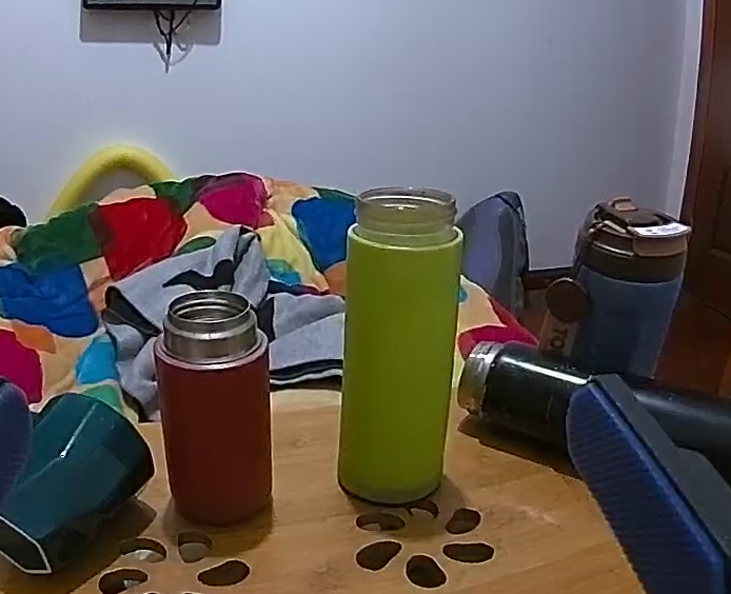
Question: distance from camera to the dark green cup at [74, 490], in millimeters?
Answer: 295 mm

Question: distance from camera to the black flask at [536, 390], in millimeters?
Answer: 420 mm

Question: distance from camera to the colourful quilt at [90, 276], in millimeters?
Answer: 876 mm

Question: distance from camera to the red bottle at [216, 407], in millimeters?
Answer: 323 mm

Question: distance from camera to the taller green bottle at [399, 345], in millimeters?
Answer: 346 mm

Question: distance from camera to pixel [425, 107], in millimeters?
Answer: 2095 mm

